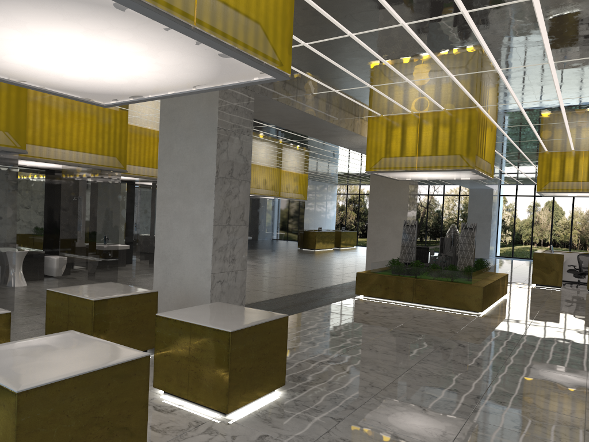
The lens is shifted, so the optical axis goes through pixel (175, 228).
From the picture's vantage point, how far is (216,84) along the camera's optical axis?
5857 mm

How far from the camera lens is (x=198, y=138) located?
33.9 ft

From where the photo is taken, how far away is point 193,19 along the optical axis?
4102 mm

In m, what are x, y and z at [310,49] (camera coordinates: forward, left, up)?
(9.65, -2.67, 3.51)

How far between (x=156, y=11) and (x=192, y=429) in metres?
4.63

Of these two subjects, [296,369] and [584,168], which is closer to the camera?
[296,369]

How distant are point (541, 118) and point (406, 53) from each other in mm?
8442

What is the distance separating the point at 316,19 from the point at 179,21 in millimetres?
5093

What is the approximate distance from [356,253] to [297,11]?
3218 cm

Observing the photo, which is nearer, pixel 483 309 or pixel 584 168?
pixel 483 309

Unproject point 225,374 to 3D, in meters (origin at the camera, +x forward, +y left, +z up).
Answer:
(6.18, -0.62, -1.84)

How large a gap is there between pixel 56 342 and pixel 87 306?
104 inches

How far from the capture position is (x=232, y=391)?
20.4 ft

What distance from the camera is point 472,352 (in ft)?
32.8

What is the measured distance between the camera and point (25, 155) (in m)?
13.6

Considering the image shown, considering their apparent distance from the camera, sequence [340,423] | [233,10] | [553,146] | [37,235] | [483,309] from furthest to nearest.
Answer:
[553,146] > [37,235] > [483,309] > [340,423] > [233,10]

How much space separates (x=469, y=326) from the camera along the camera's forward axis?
493 inches

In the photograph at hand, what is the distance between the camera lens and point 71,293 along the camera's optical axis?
27.1 feet

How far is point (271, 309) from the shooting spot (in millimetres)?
13699

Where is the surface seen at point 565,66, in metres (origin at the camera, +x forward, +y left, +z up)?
(9.99, -7.96, 3.29)

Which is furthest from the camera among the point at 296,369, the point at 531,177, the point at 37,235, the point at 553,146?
the point at 531,177

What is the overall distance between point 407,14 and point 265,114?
571cm

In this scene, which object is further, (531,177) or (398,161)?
(531,177)
